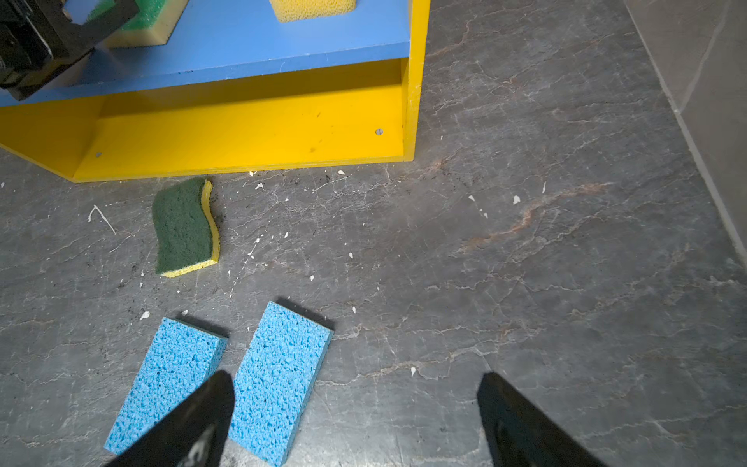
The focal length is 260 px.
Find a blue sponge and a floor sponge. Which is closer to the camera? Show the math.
Blue sponge: at (273, 381), depth: about 25.6 cm
Floor sponge: at (183, 218), depth: about 32.2 cm
Compare the depths: 25.6 < 32.2
Closer: blue sponge
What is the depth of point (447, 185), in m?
0.312
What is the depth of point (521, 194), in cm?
29.7
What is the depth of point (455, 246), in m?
0.288
